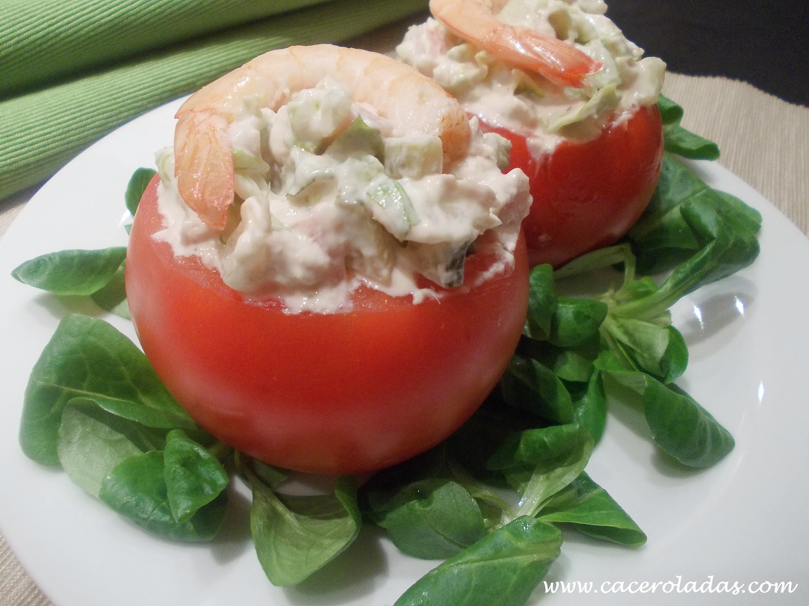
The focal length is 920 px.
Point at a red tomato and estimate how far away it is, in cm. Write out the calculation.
Pixel: (320, 359)
Endpoints: (139, 336), (498, 378)
Size in the image = √((498 - 139)² + (378 - 336)²) = 361 px
Actual size ≈ 6.9 cm
Depth = focal length · actual size / size in the image = 920 · 6.9 / 361 = 17.6 cm
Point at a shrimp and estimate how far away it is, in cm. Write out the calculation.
Pixel: (276, 90)
Endpoints: (174, 141), (433, 83)
Size in the image = √((433 - 174)² + (141 - 83)²) = 265 px
Actual size ≈ 5.1 cm
Depth = focal length · actual size / size in the image = 920 · 5.1 / 265 = 17.7 cm
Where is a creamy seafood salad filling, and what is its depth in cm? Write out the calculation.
Pixel: (348, 204)
Endpoints: (160, 204), (529, 204)
Size in the image = 529 - 160 = 369 px
Actual size ≈ 6.7 cm
Depth = focal length · actual size / size in the image = 920 · 6.7 / 369 = 16.7 cm
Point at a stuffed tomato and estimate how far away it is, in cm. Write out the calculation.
Pixel: (330, 262)
Endpoints: (317, 46), (340, 473)
Size in the image = √((340 - 317)² + (473 - 46)²) = 428 px
Actual size ≈ 8.0 cm
Depth = focal length · actual size / size in the image = 920 · 8.0 / 428 = 17.2 cm
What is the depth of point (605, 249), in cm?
25.2
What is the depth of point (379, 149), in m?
0.172
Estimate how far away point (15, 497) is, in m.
0.178
